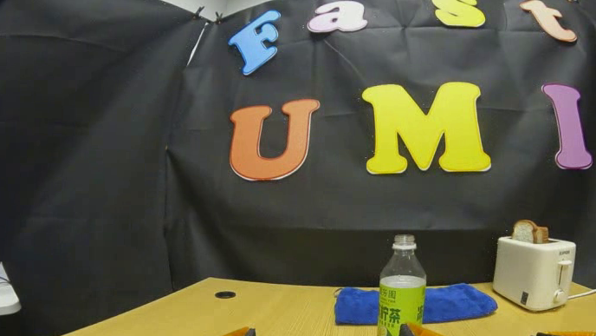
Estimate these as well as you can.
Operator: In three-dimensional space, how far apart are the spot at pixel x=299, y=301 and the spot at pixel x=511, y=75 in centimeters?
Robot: Roughly 95.8 cm.
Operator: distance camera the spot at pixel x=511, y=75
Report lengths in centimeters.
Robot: Roughly 63.5 cm.
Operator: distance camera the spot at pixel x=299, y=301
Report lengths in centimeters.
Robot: Roughly 54.1 cm.
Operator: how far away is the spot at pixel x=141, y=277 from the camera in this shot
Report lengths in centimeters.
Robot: Roughly 71.0 cm.
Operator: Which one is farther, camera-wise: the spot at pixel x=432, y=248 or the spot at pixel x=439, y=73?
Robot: The spot at pixel x=439, y=73.
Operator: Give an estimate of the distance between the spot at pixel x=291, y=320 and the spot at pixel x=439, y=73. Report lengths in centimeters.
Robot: Roughly 82.7 cm.
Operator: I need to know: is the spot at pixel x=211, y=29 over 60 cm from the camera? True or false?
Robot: True.
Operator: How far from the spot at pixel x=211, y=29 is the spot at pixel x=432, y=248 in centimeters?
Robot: Roughly 136.9 cm.
